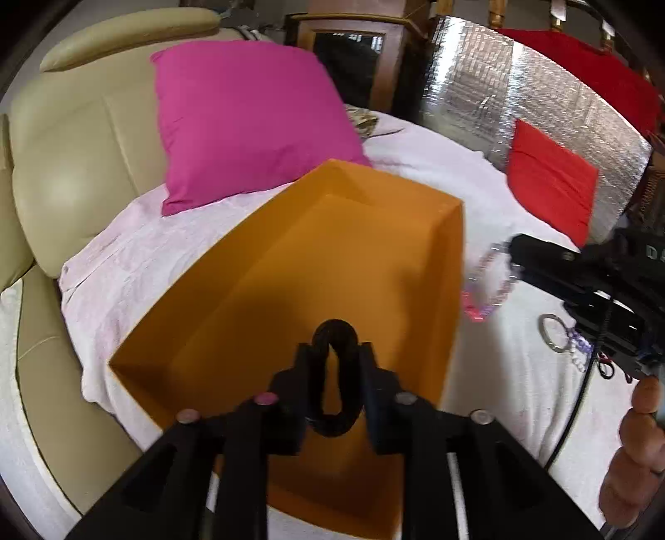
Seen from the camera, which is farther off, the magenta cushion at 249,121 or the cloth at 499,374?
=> The magenta cushion
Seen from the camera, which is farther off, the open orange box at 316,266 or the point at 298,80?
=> The point at 298,80
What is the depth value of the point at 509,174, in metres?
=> 0.644 metres
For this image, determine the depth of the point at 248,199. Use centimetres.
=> 35.5 centimetres
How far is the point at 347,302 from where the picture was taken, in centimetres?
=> 24.4 centimetres
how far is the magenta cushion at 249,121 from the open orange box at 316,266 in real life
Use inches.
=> 9.8 inches
